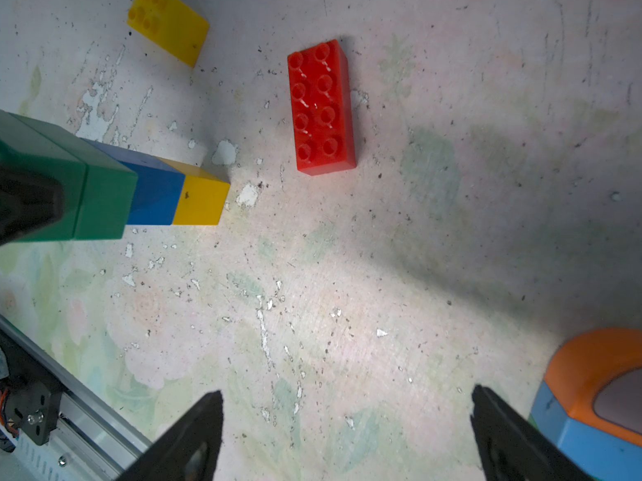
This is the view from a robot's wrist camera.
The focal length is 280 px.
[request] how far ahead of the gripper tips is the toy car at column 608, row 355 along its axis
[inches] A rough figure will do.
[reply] 1 in
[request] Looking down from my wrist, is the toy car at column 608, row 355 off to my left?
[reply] No
